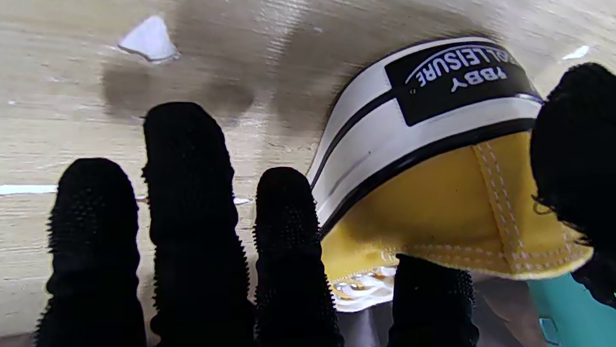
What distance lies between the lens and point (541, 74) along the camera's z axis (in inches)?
6.48

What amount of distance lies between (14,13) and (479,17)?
0.373ft

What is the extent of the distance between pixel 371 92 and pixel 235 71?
0.039 metres

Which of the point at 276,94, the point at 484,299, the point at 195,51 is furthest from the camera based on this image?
the point at 484,299

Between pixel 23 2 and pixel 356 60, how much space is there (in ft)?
0.276

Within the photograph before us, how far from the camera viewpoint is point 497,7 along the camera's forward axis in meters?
0.122

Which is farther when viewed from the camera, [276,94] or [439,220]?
[276,94]

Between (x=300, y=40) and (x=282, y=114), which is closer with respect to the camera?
(x=300, y=40)

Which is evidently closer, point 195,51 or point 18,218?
point 195,51

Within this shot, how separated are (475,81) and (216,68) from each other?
0.068 meters

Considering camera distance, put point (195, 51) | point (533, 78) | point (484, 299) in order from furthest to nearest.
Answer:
1. point (484, 299)
2. point (533, 78)
3. point (195, 51)

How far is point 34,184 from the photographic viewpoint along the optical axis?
0.499 ft

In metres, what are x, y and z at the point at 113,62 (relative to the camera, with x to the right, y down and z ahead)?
(-0.047, -0.027, 0.105)

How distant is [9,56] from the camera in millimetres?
95

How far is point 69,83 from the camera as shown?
0.108 m

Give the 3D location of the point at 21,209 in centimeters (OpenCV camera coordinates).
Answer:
(-11.3, 1.4, 16.9)

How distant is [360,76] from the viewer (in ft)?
0.440

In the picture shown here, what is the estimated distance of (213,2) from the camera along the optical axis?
0.312ft

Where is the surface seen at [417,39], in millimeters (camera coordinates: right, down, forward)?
(31, -38, 126)

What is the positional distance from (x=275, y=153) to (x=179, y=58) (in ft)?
0.235

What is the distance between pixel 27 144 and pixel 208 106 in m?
0.055

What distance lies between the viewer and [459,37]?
128 millimetres

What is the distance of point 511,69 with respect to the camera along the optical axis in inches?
4.90
